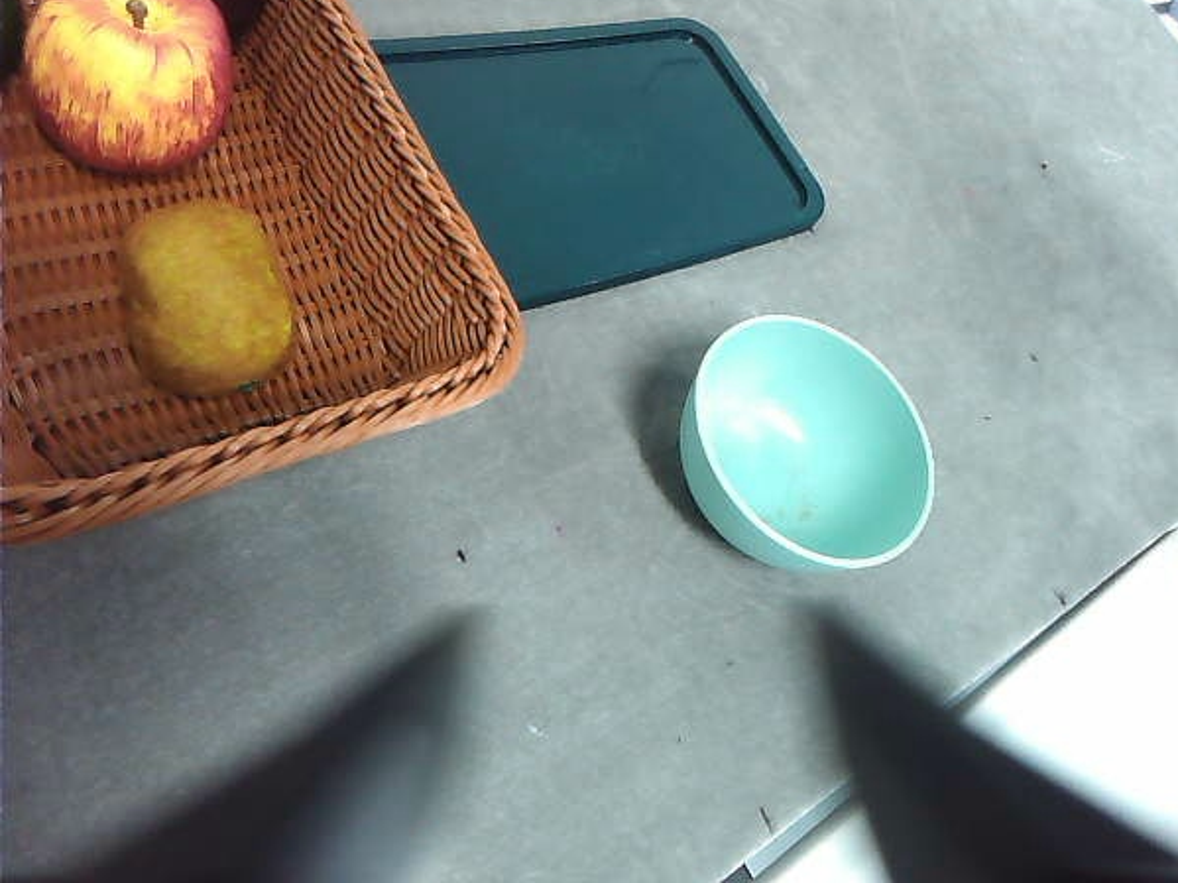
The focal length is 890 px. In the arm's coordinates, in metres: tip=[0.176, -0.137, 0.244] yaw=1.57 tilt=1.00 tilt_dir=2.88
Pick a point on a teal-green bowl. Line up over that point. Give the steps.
Teal-green bowl: at (807, 449)
Spot straight below the gripper: (404, 857)
Gap right in the image ≈ 0.170 m
Gap up in the image ≈ 0.189 m
Image right, in the arm's axes = (cos(yaw), sin(yaw)) = (cos(1.57), sin(1.57)) = (0.001, 1.000)
Image up, in the arm's axes = (-sin(yaw), cos(yaw)) = (-1.000, 0.001)
Move = gap right × image right + gap up × image up = 0.170 × (0.001, 1.000) + 0.189 × (-1.000, 0.001) = (-0.189, 0.170) m
Goal = tip + move = (0.176, -0.137) + (-0.189, 0.170) = (-0.013, 0.033) m
Distance to move = √((-0.189)² + 0.170²) = 0.254 m
Lined up before the move (within 0.02 m)? 0.254 ≥ 0.02, so no
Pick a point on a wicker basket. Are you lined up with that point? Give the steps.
Wicker basket: at (408, 317)
Spot straight below the gripper: (404, 857)
Gap right in the image ≈ -0.032 m
Gap up in the image ≈ 0.193 m
Image right, in the arm's axes = (cos(yaw), sin(yaw)) = (cos(1.57), sin(1.57)) = (0.001, 1.000)
Image up, in the arm's axes = (-sin(yaw), cos(yaw)) = (-1.000, 0.001)
Move = gap right × image right + gap up × image up = -0.032 × (0.001, 1.000) + 0.193 × (-1.000, 0.001) = (-0.193, -0.032) m
Goal = tip + move = (0.176, -0.137) + (-0.193, -0.032) = (-0.017, -0.169) m
Distance to move = √((-0.193)² + (-0.032)²) = 0.196 m
Lined up (within 0.02 m)? 0.196 ≥ 0.02, so no
